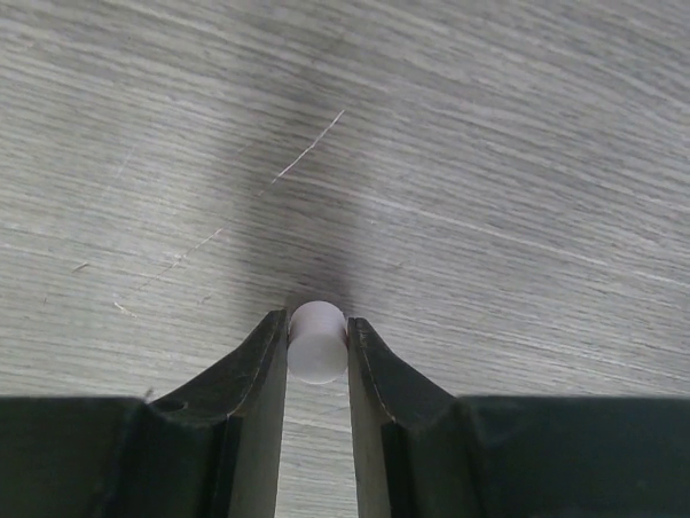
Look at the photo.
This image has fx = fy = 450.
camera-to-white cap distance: 14 cm.
